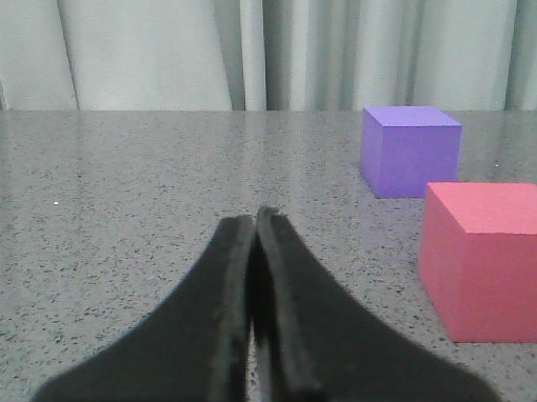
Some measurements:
- Suppose a cable pulls the pink-red block near column 502, row 264 and the purple cube near column 410, row 142 toward the lens at the same speed. Does the pink-red block near column 502, row 264 arrive first?
- Yes.
- Is it false that the pink-red block near column 502, row 264 is closer to the camera than the purple cube near column 410, row 142?
- No.
